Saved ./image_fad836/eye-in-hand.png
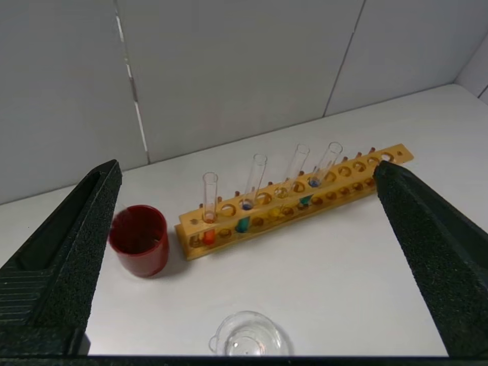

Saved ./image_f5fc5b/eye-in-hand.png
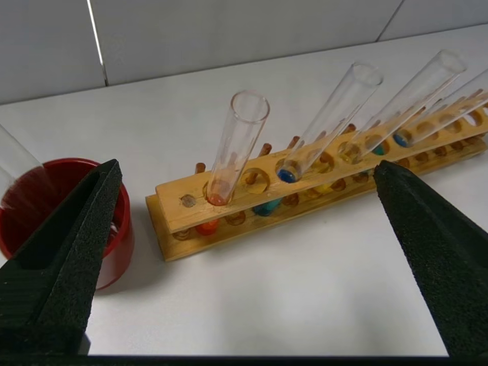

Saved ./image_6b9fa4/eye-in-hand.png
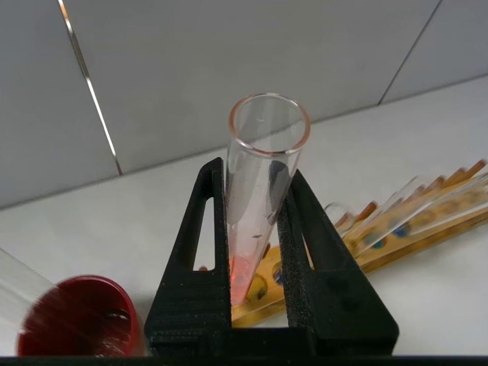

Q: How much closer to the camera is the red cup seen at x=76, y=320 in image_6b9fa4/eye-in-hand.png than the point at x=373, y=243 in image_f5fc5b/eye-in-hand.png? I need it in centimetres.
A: 7.2 cm
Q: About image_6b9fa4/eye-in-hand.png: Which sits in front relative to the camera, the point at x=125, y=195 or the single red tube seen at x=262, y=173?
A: the single red tube seen at x=262, y=173
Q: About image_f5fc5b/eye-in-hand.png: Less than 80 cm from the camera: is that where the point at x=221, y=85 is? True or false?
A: true
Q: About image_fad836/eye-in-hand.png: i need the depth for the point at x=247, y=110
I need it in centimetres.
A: 63.1 cm
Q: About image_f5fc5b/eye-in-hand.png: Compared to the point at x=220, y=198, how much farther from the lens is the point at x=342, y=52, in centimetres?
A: 26.1 cm
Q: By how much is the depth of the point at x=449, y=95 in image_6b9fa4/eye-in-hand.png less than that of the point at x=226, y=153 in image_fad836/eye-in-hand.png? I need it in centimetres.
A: 11.1 cm
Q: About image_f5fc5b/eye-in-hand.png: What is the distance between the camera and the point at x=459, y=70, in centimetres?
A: 19.3 cm
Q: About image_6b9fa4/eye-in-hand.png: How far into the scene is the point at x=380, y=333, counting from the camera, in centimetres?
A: 6.7 cm
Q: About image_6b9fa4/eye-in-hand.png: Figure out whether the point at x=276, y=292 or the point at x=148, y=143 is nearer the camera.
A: the point at x=276, y=292
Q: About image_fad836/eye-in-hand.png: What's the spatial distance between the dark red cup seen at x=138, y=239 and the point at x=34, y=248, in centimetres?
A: 45.2 cm
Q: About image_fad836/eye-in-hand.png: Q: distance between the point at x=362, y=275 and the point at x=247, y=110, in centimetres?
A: 35.1 cm
